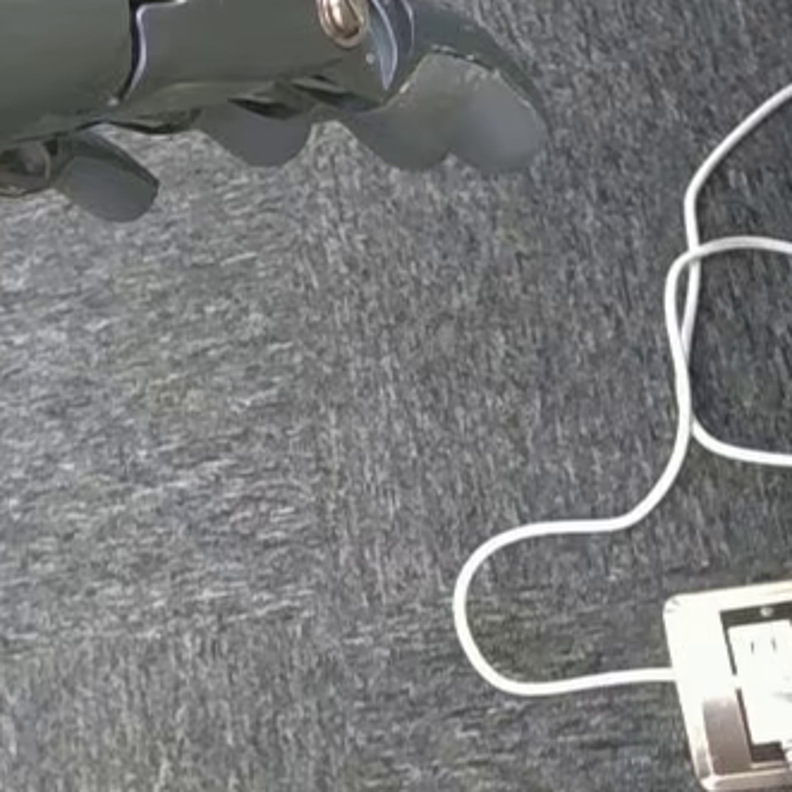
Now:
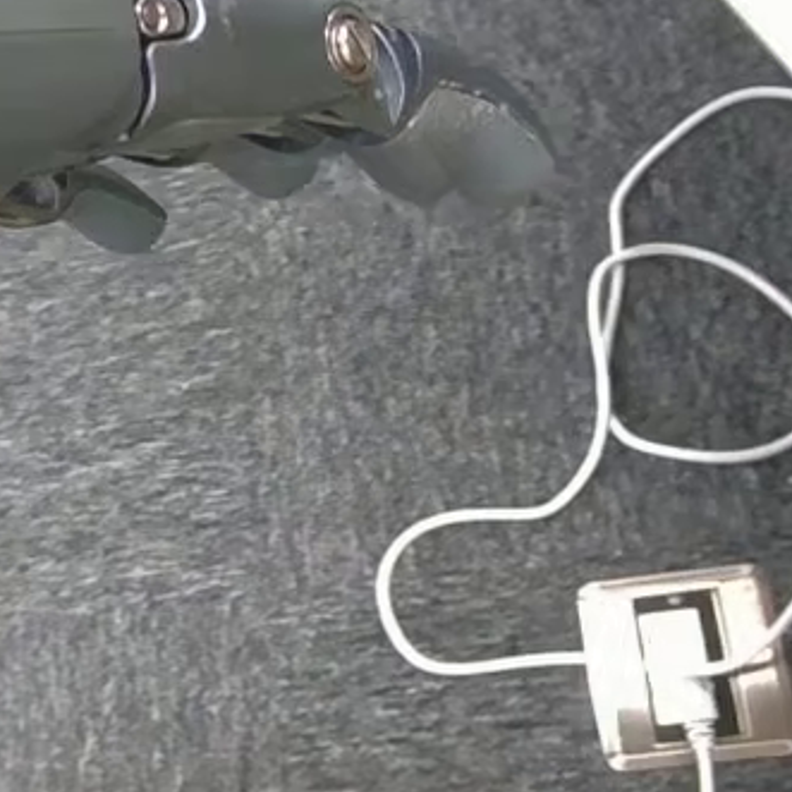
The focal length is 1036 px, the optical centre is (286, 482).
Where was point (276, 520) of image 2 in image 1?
[346, 537]
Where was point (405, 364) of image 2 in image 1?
[474, 373]
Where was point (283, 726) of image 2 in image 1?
[360, 749]
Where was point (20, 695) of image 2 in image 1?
[92, 721]
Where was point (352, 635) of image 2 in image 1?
[429, 654]
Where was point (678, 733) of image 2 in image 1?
[775, 752]
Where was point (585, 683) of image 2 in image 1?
[673, 700]
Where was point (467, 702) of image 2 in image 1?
[550, 722]
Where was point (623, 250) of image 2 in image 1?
[699, 244]
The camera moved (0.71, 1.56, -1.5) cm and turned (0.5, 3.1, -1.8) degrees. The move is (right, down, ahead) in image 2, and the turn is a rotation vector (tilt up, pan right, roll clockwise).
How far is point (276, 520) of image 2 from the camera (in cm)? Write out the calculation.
Match in image 1: (346, 537)
Lens distortion: small
Corrected for the turn = (346, 537) rotated by (-0.5, -3.1, 1.8) degrees = (288, 547)
Disparity in y = 547 - 520 = 27 px
Pixels from centre = 547 - 482 = 65 px
Depth = (focal length · move down - pixels from centre · move ahead) / disparity = (1036 · 1.56 - 65 · (-1.5)) / 27 = (1616.16 - (-97.5)) / 27 = 1713.66 / 27 = 63.5 cm
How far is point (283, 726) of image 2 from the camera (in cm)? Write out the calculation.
Match in image 1: (360, 749)
Lens distortion: small
Corrected for the turn = (360, 749) rotated by (-0.5, -3.1, 1.8) degrees = (295, 759)
Disparity in y = 759 - 726 = 33 px
Pixels from centre = 759 - 482 = 277 px
Depth = (focal length · move down - pixels from centre · move ahead) / disparity = (1036 · 1.56 - 277 · (-1.5)) / 33 = (1616.16 - (-415.5)) / 33 = 2031.66 / 33 = 61.6 cm
